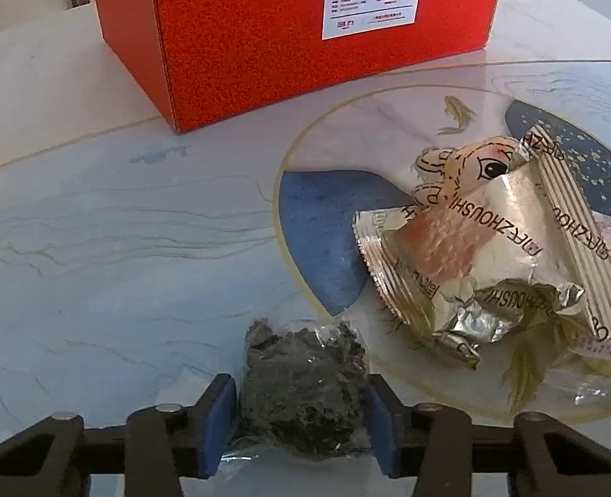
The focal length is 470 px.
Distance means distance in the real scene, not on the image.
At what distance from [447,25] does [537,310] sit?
26.1 cm

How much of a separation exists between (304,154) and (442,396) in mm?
153

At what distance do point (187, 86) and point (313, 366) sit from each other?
186 mm

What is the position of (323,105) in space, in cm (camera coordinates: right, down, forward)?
(1.2, -9.2, 29.7)

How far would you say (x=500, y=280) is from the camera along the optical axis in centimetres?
14.6

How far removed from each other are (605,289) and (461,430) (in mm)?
97

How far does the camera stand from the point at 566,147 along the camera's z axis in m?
0.281

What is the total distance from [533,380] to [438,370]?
0.041m

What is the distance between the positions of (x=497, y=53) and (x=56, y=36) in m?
0.426

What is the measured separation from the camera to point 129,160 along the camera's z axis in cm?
26.1

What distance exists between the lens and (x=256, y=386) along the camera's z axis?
139 mm

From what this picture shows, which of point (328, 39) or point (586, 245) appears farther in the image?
point (328, 39)

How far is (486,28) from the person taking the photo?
0.354 meters

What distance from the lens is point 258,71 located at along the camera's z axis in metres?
0.273

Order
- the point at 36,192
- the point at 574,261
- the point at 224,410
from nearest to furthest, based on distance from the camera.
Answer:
the point at 224,410
the point at 574,261
the point at 36,192

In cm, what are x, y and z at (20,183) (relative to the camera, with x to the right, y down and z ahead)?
(-17.3, -4.2, 25.1)

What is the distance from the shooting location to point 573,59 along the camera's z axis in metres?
0.384

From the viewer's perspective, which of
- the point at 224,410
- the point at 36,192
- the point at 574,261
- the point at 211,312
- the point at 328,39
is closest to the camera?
the point at 224,410

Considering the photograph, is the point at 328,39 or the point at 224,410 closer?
the point at 224,410

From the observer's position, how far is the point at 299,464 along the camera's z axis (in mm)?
151

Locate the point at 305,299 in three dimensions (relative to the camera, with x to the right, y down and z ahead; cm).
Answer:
(0.0, 2.1, 19.8)

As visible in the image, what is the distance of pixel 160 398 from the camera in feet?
0.546

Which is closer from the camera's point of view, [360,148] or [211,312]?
[211,312]
